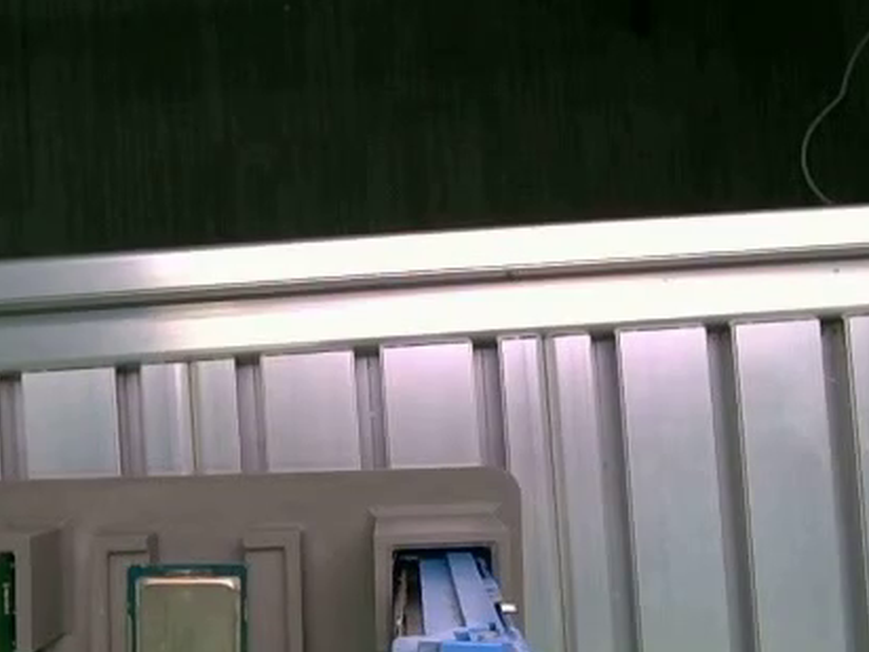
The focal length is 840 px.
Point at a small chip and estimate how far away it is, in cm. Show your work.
Location: (186, 610)
Edges: (129, 625), (243, 625)
Apparent span = 243 - 129 = 114 px
Real span ≈ 3.5 cm
Distance = focal length · real span / apparent span = 840 · 3.5 / 114 = 25.8 cm
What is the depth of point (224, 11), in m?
1.095
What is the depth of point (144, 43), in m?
1.088
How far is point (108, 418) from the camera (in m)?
0.278
